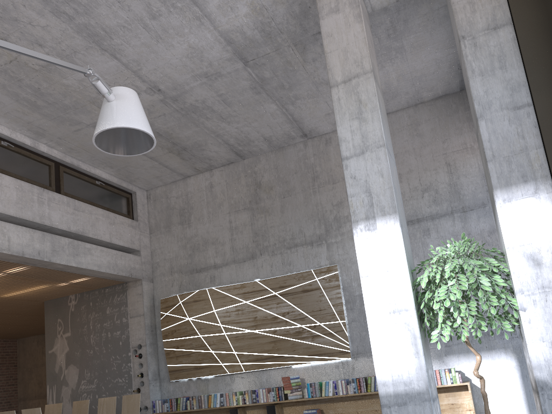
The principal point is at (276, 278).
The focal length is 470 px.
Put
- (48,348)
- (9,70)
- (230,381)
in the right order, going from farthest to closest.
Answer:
(48,348)
(230,381)
(9,70)

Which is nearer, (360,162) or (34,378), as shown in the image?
(360,162)

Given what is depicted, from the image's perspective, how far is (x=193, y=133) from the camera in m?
7.55

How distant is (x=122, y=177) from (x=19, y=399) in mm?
9653

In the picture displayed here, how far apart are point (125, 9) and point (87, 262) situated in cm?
404

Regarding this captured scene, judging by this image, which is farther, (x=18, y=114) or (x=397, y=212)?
(x=18, y=114)

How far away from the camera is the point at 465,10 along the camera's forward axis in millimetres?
3977

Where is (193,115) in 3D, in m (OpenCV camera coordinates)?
(-1.23, -2.42, 7.04)

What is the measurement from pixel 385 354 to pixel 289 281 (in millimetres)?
4193

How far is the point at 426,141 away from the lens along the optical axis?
739 centimetres

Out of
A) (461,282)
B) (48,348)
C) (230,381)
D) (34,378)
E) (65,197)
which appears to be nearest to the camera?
(461,282)

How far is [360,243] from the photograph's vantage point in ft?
13.4

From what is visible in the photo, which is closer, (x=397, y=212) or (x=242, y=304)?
(x=397, y=212)

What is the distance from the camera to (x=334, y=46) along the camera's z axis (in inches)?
175

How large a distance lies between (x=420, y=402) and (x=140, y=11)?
474 centimetres

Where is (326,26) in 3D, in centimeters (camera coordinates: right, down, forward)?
(48, -239, 449)

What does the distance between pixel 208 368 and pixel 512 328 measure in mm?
5614

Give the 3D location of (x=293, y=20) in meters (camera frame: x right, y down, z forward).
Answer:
(0.20, -2.93, 5.37)

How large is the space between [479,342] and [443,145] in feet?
13.5

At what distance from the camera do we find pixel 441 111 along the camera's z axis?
7.35 meters

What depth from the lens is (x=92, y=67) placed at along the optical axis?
5725 mm

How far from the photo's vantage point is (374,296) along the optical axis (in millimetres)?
3977

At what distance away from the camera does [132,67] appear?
5826 millimetres
